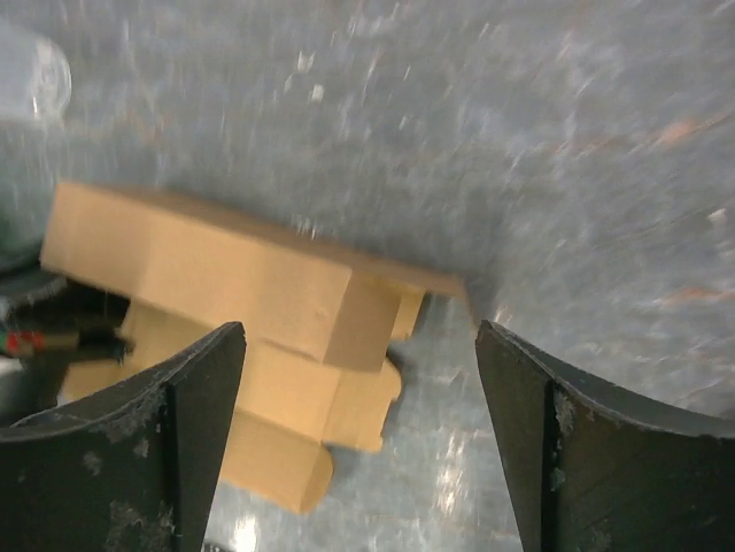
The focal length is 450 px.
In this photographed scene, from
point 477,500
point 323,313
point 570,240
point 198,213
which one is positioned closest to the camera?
point 323,313

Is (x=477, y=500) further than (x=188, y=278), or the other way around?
(x=477, y=500)

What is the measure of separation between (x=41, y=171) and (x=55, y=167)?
14 mm

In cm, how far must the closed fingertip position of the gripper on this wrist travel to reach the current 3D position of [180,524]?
7.4

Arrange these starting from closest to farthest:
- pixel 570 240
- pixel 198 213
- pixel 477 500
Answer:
pixel 198 213, pixel 570 240, pixel 477 500

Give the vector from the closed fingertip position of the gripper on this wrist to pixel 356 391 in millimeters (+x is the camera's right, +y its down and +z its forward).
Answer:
(-4, 60, 156)

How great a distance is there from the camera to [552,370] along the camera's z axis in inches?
3.93

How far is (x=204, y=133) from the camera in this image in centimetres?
33.0

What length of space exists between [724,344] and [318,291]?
25.2 cm

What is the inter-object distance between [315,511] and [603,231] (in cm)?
28.0

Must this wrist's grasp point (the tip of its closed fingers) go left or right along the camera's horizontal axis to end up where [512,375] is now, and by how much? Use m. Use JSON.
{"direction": "right", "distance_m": 0.040}

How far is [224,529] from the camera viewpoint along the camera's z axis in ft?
1.14

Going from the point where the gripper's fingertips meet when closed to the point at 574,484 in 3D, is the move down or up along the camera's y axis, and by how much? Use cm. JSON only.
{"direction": "down", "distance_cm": 2.1}

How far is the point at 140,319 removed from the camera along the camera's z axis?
1.133ft

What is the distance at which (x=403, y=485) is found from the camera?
31.7 cm

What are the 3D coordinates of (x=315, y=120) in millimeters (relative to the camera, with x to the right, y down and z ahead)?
(-35, -109, 313)

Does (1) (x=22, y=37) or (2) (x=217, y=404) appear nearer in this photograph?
(2) (x=217, y=404)

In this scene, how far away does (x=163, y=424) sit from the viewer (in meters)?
0.09

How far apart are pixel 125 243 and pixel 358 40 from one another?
0.657ft

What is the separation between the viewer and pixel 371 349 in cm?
24.8

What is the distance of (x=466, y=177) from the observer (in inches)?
11.67

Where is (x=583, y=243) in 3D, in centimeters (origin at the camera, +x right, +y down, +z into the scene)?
(13.9, -2.1, 28.5)

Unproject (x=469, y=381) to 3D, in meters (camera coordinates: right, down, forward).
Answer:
(0.070, 0.071, 0.304)

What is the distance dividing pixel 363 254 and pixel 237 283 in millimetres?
97

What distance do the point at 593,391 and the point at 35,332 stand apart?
0.823ft

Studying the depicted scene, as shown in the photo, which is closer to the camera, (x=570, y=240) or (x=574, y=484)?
(x=574, y=484)

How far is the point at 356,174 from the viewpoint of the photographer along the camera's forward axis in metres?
0.31
